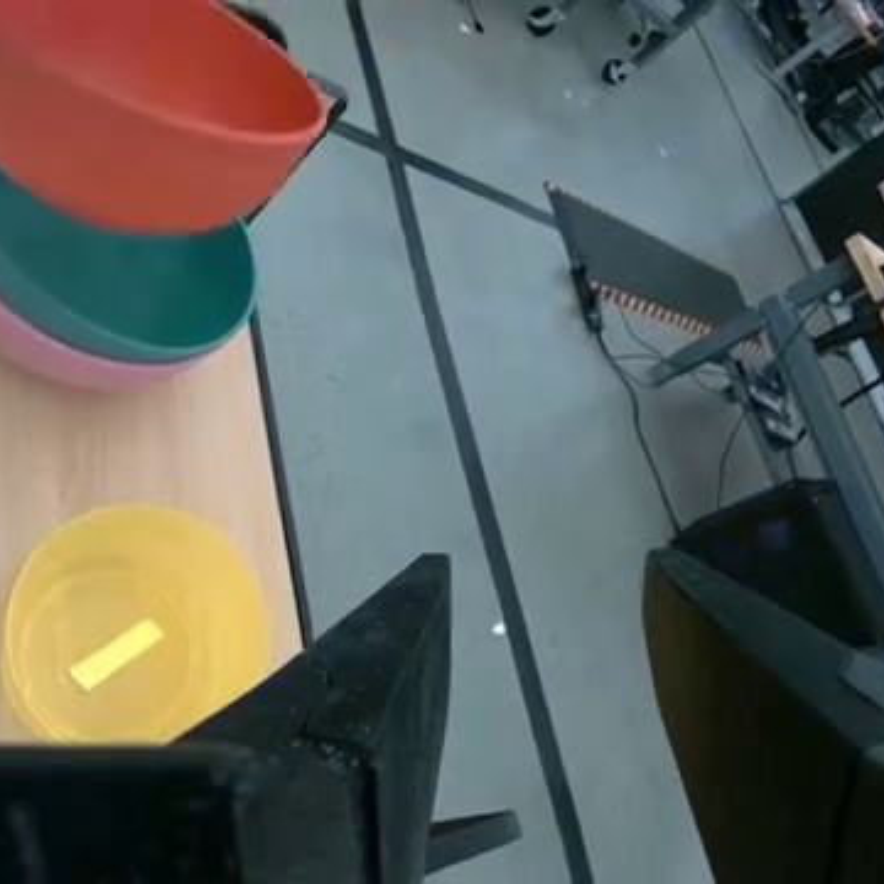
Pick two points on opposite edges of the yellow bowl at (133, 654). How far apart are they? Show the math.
True size ≈ 11.4 cm
Edge pixels: (6, 624), (266, 624)
Apparent size = 266 - 6 = 260 px
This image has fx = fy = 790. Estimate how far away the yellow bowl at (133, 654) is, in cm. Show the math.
Depth = focal length * true size / apparent size = 790 * 11.4 / 260 = 34.6 cm
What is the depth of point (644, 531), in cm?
239.2
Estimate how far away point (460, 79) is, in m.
2.825
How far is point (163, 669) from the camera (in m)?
0.388
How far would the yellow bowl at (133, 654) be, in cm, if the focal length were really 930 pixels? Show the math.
Depth = focal length * true size / apparent size = 930 * 11.4 / 260 = 40.8 cm
